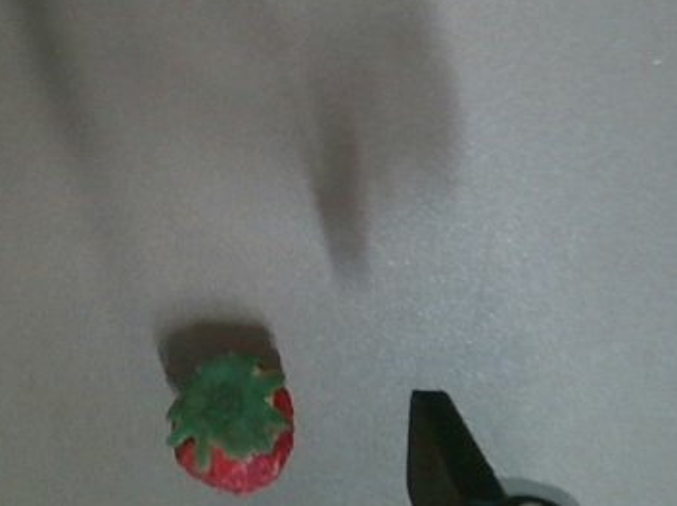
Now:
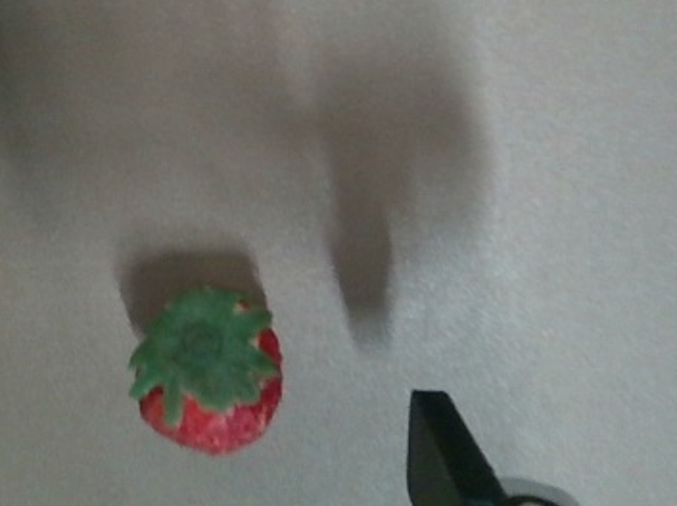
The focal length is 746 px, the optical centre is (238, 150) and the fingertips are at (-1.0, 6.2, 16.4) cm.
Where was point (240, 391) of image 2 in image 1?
[258, 443]
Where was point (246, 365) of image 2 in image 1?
[263, 420]
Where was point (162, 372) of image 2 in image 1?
[193, 426]
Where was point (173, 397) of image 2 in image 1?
[202, 446]
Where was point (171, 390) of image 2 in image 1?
[201, 440]
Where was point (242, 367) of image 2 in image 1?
[259, 422]
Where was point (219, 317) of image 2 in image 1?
[240, 379]
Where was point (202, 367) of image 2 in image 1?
[226, 421]
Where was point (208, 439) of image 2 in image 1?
[231, 481]
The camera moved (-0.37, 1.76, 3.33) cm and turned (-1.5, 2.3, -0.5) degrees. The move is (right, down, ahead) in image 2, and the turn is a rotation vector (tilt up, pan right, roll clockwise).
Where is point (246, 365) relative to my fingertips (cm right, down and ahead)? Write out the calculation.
Same point in image 1: (263, 420)
Lens distortion: small
Without the rotation = (263, 420) rotated by (1.5, -2.3, 0.5) degrees = (231, 398)
Shift in y = 398 - 365 = 33 px
Pixels from centre = 398 - 150 = 248 px
Depth = (focal length * move down - pixels from centre * move ahead) / shift = (746 * 1.76 - 248 * 3.33) / 33 = (1312.96 - 825.84) / 33 = 487.12 / 33 = 14.8 cm
Right of the camera = (x - centre x) * depth / focal length = (246 - 238) * 14.8 / 746 = 0.2 cm
Down from the camera = (y - centre y) * depth / focal length = (365 - 150) * 14.8 / 746 = 4.3 cm
Offset = (right, down, depth) - fingertips = (0.2, 4.3, 14.8) - (-1.0, 6.2, 16.4) = (1.2, -1.9, -1.6) cm
Would closing now pinch that exact spot? no
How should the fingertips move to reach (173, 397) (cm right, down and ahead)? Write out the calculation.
Same point in image 1: (202, 446)
Lens distortion: small
Without the rotation = (202, 446) rotated by (1.5, -2.3, 0.5) degrees = (170, 424)
Shift in y = 424 - 397 = 27 px
Pixels from centre = 424 - 150 = 274 px
Depth = (focal length * move down - pixels from centre * move ahead) / shift = (746 * 1.76 - 274 * 3.33) / 27 = (1312.96 - 912.42) / 27 = 400.54 / 27 = 14.8 cm
Right of the camera = (x - centre x) * depth / focal length = (173 - 238) * 14.8 / 746 = -1.3 cm
Down from the camera = (y - centre y) * depth / focal length = (397 - 150) * 14.8 / 746 = 4.9 cm
Offset = (right, down, depth) - fingertips = (-1.3, 4.9, 14.8) - (-1.0, 6.2, 16.4) = (-0.3, -1.3, -1.6) cm
Would closing now pinch that exact spot? maybe
